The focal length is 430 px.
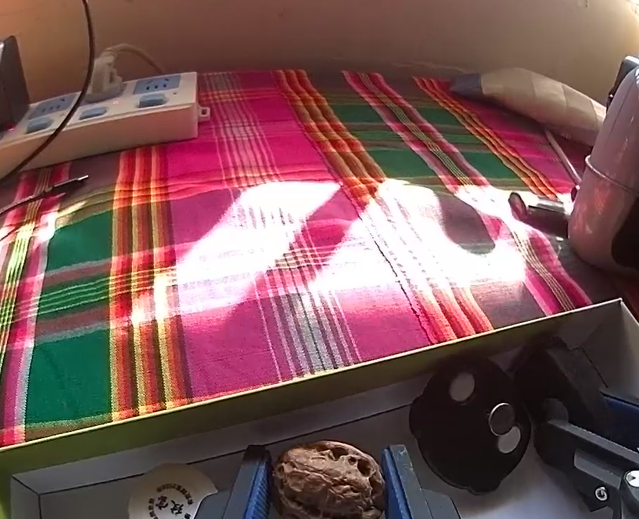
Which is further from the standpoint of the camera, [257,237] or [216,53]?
[216,53]

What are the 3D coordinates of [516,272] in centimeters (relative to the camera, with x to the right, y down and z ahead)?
(10.3, 0.4, 20.7)

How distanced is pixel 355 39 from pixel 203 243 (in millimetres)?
322

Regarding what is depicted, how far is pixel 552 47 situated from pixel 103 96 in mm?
495

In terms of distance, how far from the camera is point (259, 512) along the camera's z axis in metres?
0.085

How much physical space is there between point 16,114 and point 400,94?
322 mm

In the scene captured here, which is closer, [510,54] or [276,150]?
[276,150]

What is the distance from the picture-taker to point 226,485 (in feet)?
0.369

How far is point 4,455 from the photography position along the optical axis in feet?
0.276

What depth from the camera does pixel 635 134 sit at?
0.165 metres

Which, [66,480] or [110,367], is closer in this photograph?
[66,480]

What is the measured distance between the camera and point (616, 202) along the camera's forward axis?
0.612ft

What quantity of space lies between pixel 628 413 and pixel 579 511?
4.2 cm

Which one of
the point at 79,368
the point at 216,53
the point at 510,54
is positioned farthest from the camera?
the point at 510,54

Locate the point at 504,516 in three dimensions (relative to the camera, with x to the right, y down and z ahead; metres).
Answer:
(0.064, 0.084, 0.114)

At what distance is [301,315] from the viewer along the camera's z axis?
169 mm

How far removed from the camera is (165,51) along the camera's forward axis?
366 mm

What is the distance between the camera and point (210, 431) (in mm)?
109

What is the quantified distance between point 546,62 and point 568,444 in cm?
50.3

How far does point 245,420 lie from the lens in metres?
0.111

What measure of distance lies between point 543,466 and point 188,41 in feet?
1.418

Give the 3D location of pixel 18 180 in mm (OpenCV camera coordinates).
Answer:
(-201, -65, 234)

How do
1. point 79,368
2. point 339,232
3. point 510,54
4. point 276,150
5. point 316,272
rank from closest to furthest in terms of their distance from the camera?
point 79,368, point 316,272, point 339,232, point 276,150, point 510,54
